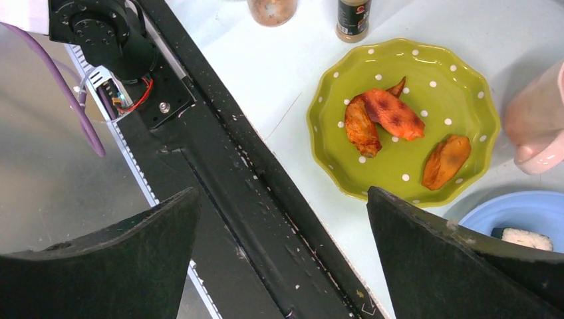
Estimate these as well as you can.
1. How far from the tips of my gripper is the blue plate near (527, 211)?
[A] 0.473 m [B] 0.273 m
B
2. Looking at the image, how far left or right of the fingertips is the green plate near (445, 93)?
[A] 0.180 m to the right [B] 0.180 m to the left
A
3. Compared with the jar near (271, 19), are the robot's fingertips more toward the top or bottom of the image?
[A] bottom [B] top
A
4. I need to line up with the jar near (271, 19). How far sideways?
0.018 m to the left
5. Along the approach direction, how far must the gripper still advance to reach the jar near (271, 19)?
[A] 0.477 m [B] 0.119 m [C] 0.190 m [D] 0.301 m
D
